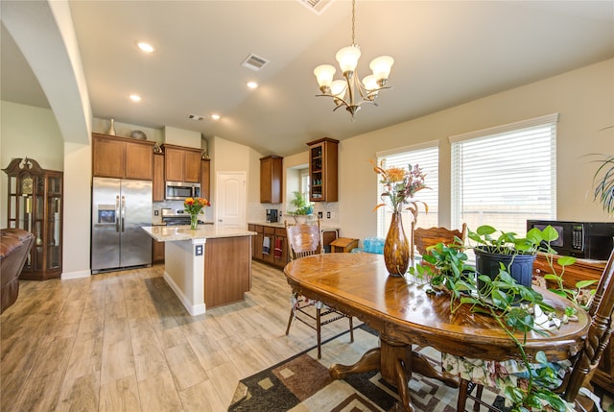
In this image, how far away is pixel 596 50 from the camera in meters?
1.92

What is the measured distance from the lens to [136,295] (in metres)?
3.27

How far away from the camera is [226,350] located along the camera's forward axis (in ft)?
6.73

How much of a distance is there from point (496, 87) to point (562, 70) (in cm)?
47

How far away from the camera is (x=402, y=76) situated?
2.69m

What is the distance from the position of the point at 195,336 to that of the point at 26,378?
1.08 meters

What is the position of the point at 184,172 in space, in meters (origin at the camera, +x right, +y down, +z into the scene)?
(-2.71, -0.74, 5.35)

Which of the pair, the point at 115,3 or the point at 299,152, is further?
the point at 299,152

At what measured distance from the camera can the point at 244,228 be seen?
595cm

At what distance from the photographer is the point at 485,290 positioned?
104 cm

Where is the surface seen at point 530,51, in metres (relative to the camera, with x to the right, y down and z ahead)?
(1.92, -1.33, 2.07)

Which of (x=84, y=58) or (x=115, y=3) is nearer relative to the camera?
(x=115, y=3)

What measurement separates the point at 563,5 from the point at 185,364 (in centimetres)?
385

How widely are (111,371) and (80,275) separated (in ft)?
10.8

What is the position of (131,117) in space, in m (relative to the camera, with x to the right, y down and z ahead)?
(-3.45, -1.74, 4.76)

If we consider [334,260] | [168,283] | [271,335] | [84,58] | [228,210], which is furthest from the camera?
[228,210]

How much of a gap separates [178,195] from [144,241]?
3.98 ft

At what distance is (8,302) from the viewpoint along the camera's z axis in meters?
1.88

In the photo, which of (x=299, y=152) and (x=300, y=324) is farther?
(x=299, y=152)

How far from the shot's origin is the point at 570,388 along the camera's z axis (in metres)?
0.80

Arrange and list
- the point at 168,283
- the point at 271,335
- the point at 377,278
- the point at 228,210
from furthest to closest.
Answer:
1. the point at 228,210
2. the point at 168,283
3. the point at 271,335
4. the point at 377,278

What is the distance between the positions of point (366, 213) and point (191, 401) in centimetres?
317

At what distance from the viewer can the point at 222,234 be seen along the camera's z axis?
9.37 feet
